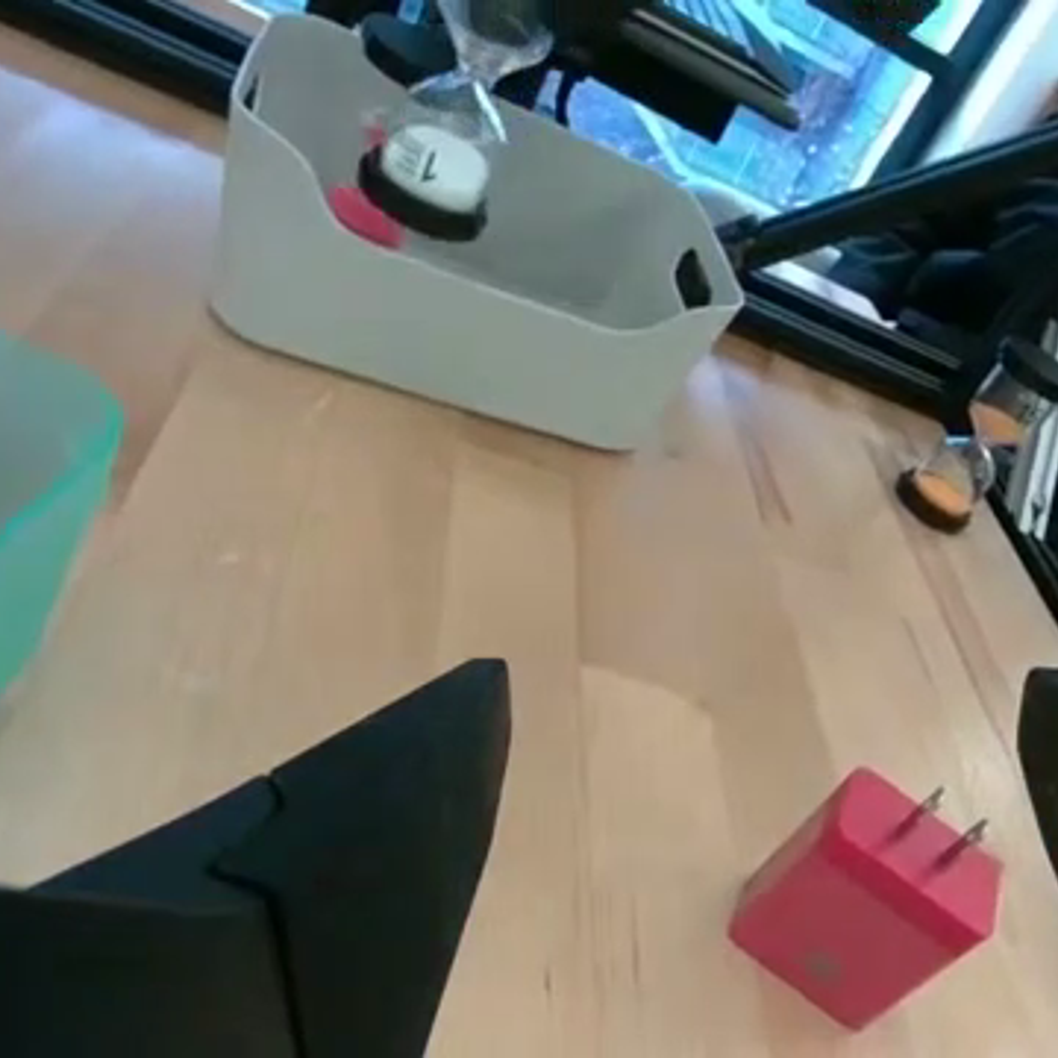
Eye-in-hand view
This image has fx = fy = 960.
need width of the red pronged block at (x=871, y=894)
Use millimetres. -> 62 mm.
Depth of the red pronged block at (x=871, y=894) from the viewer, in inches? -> 9.1 in.
